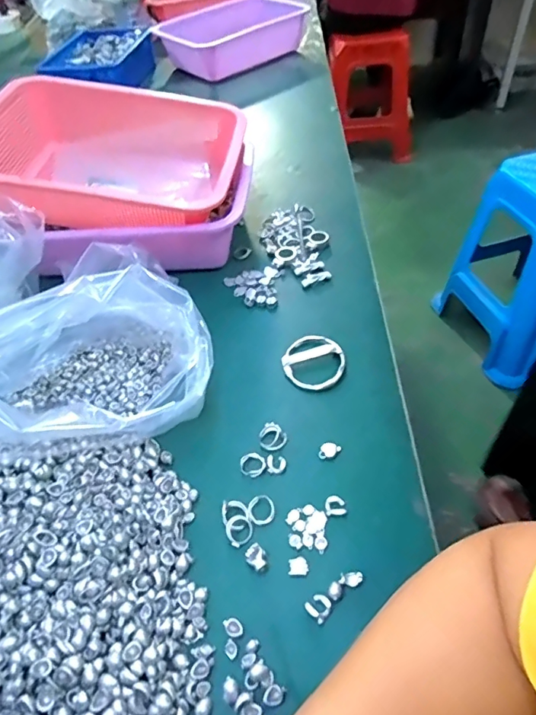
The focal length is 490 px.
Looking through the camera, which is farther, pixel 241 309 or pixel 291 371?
pixel 241 309

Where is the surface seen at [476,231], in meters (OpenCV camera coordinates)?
(0.556, -0.334, 1.300)

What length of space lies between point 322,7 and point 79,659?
7.405 ft

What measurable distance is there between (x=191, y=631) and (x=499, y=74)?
110.52 inches

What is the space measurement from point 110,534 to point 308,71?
107.2 cm

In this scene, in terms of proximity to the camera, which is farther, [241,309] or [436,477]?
[436,477]

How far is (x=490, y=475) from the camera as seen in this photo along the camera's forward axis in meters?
1.04

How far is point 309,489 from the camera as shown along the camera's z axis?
395mm

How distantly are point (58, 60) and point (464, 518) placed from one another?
1.31 metres

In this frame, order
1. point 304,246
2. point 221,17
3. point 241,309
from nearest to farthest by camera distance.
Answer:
point 241,309, point 304,246, point 221,17

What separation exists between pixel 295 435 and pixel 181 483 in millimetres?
105

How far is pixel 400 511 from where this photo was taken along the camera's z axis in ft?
1.23

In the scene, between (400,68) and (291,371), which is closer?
(291,371)

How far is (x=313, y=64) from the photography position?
1.08 m

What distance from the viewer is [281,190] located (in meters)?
0.72

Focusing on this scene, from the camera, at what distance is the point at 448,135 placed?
2.35 m

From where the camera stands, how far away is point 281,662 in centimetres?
31.7

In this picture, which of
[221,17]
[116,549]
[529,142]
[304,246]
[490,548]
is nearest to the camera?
[490,548]

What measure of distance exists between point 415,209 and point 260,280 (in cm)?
154.5

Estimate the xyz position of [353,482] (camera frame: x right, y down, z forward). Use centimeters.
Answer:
(6.9, 10.1, 39.5)

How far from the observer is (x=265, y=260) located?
60.4 cm

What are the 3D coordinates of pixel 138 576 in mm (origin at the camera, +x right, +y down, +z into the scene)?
(-92, 157, 351)

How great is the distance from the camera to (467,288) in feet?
4.44
